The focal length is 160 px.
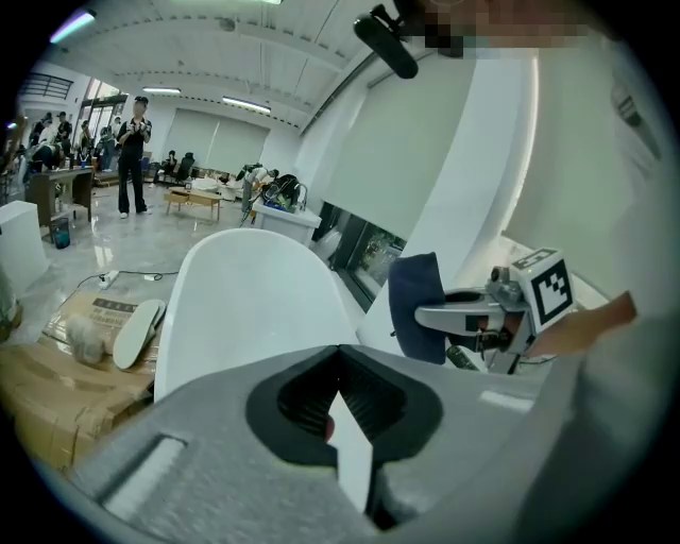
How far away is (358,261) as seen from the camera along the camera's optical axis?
4.767ft

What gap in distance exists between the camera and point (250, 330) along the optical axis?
0.83 m

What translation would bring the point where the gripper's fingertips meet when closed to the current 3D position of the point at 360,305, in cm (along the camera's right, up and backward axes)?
(13.5, -19.2, -97.1)

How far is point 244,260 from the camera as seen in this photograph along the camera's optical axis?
32.19 inches

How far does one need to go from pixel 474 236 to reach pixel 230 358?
1.12 meters

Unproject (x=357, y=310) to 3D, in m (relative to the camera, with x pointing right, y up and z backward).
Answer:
(0.114, -0.265, -1.012)

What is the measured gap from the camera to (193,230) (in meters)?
1.90

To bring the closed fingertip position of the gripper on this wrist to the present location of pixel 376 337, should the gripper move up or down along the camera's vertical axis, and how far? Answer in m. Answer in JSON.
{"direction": "down", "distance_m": 0.204}

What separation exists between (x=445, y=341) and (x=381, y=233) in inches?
52.12

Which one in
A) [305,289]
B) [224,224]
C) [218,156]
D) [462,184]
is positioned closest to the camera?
[462,184]

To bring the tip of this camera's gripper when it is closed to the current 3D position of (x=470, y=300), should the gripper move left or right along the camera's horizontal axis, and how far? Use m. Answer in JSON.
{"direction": "right", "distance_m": 0.170}

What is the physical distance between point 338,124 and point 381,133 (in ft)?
2.88

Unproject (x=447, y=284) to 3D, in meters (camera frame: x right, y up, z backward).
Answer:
(0.292, -0.039, -0.385)

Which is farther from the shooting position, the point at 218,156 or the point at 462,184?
the point at 218,156

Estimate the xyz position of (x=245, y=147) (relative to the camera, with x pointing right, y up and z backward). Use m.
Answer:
(-2.955, 3.874, -3.889)

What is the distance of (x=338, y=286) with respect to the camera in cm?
121.2

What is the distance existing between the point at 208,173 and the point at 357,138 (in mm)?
5414

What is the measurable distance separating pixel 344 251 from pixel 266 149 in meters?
5.00

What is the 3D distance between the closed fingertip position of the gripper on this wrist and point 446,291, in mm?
186

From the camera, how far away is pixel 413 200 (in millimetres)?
703

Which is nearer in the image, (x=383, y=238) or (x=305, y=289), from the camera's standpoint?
(x=305, y=289)

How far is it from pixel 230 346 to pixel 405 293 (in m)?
0.94

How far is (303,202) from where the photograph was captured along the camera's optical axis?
5.116 feet

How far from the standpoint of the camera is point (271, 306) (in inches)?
35.31

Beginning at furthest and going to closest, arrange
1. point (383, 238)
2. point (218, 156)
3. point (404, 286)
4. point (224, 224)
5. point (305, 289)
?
point (218, 156), point (224, 224), point (383, 238), point (305, 289), point (404, 286)

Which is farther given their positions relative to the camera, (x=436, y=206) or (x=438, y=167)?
(x=438, y=167)

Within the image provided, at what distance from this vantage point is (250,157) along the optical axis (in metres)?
4.11
